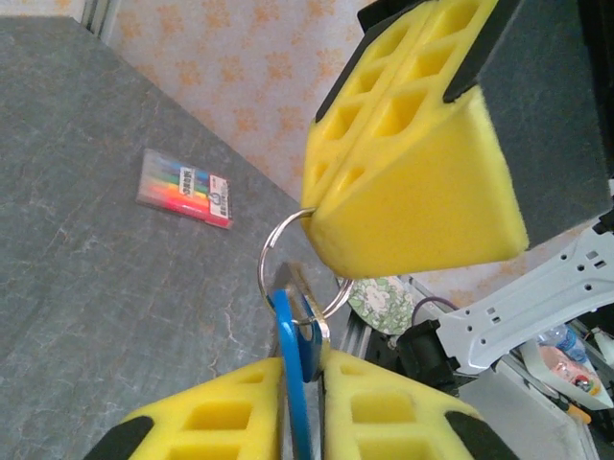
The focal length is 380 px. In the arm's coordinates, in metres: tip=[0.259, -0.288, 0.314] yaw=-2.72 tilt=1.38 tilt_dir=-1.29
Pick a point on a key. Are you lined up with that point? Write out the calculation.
Key: at (321, 331)
Going straight down, the gripper lands at: (307, 370)
Offset right in the image ≈ -0.009 m (measured parallel to the ground, though from here the point appears right of the landing spot)
Offset up in the image ≈ -0.004 m
Image right, in the arm's axes = (cos(yaw), sin(yaw)) = (cos(-2.72), sin(-2.72)) = (-0.912, -0.409)
Image up, in the arm's axes = (-sin(yaw), cos(yaw)) = (0.409, -0.912)
Move = offset right · image right + offset up · image up = -0.009 · (-0.912, -0.409) + (-0.004) · (0.409, -0.912) = (0.007, 0.007) m
Goal = tip + move = (0.259, -0.288) + (0.007, 0.007) = (0.266, -0.281) m
Distance to move = √(0.007² + 0.007²) = 0.010 m
Lined up (within 0.02 m)? 0.010 < 0.02, so yes
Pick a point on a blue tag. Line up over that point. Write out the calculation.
Blue tag: at (292, 383)
Going straight down, the gripper lands at: (307, 370)
Offset right in the image ≈ -0.013 m
Offset up in the image ≈ -0.015 m
Image right, in the arm's axes = (cos(yaw), sin(yaw)) = (cos(-2.72), sin(-2.72)) = (-0.912, -0.409)
Image up, in the arm's axes = (-sin(yaw), cos(yaw)) = (0.409, -0.912)
Move = offset right · image right + offset up · image up = -0.013 · (-0.912, -0.409) + (-0.015) · (0.409, -0.912) = (0.006, 0.019) m
Goal = tip + move = (0.259, -0.288) + (0.006, 0.019) = (0.265, -0.269) m
Distance to move = √(0.006² + 0.019²) = 0.01992 m
Already lined up (within 0.02 m)? 0.01992 < 0.02, so yes
